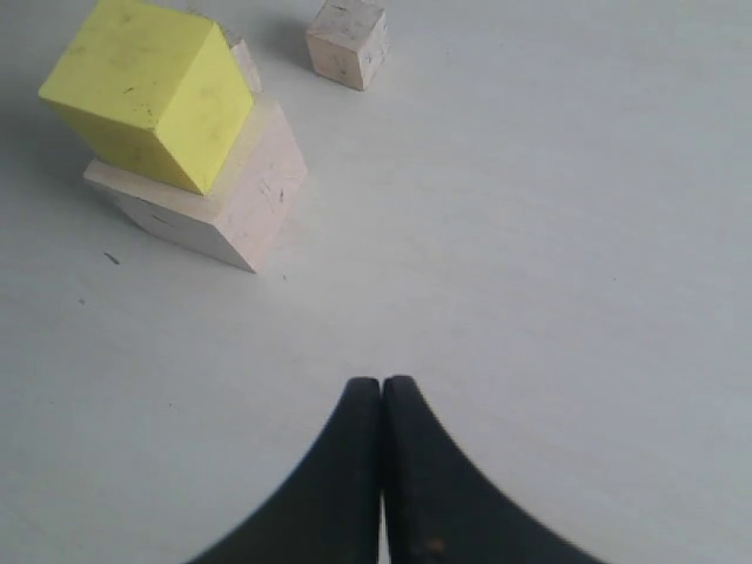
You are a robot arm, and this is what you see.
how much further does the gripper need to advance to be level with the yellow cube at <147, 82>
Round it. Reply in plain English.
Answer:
About 16 centimetres.
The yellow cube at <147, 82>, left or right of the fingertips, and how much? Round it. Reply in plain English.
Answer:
For the yellow cube at <147, 82>: 10 centimetres left.
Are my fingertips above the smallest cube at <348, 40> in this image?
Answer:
No.
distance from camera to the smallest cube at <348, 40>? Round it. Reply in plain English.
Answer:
Roughly 37 centimetres from the viewpoint.
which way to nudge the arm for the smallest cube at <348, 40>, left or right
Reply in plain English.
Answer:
Left, that's it.
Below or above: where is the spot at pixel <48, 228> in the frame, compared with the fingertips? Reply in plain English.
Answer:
The spot at pixel <48, 228> appears above the fingertips in the frame.
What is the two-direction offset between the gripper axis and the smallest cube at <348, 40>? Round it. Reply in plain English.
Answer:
The gripper should go 1 centimetre left and 8 centimetres up.
